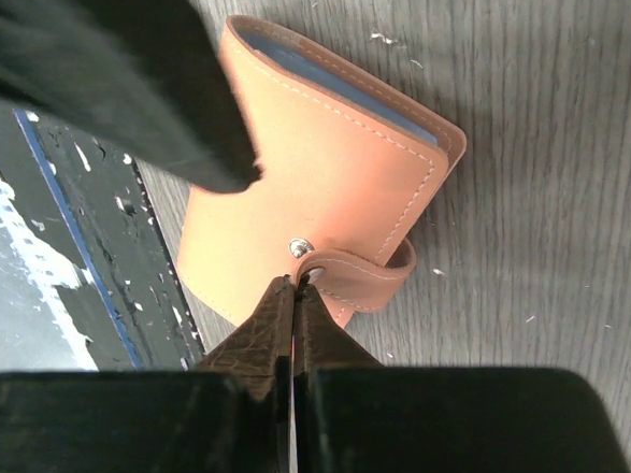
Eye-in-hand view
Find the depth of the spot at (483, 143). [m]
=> 0.132m.
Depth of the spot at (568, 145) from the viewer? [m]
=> 0.123m.
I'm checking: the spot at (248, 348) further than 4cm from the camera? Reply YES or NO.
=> YES.
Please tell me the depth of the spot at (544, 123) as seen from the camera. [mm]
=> 123mm.
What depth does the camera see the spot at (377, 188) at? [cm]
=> 12.3cm.
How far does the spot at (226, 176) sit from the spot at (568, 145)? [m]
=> 0.099m.
